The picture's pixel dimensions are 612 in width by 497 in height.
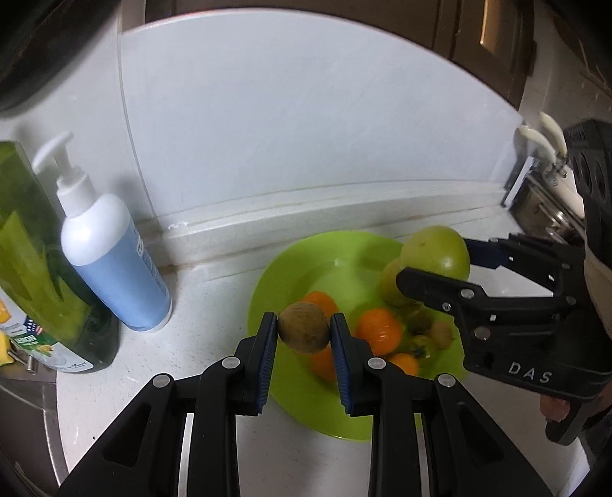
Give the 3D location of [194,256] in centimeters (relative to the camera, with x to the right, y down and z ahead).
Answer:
(-12.1, -0.3, 24.1)

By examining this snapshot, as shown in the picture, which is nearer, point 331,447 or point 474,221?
point 331,447

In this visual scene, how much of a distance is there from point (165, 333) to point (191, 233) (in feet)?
0.340

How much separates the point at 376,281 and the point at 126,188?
273 millimetres

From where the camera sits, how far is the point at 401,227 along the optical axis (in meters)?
0.322

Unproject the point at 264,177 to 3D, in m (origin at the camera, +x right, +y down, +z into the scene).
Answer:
(-0.039, -0.081, 0.222)

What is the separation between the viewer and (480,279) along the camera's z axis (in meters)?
0.267

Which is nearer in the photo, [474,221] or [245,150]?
[245,150]

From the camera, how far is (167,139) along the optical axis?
15.4cm

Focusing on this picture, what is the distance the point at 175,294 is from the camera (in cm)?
21.9

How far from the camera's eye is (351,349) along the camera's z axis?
8.5 centimetres

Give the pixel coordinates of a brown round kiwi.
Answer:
(303, 327)

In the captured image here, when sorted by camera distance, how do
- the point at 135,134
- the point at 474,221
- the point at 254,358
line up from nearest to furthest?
the point at 254,358, the point at 135,134, the point at 474,221

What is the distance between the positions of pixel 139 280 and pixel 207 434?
5.61 inches

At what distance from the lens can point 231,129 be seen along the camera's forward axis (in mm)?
172

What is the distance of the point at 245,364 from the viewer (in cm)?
7.7

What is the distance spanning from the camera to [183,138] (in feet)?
0.524

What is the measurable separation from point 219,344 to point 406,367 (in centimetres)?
15.9
